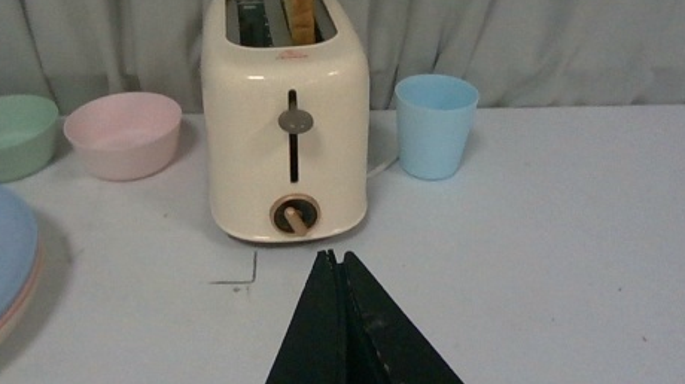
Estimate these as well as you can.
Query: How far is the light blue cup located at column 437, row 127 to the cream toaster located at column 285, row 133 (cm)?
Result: Roughly 17.7 centimeters.
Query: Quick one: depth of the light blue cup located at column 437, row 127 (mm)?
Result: Roughly 535 millimeters.
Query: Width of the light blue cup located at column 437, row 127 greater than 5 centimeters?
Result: Yes.
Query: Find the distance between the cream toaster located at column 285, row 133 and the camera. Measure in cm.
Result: Roughly 42.8 centimeters.
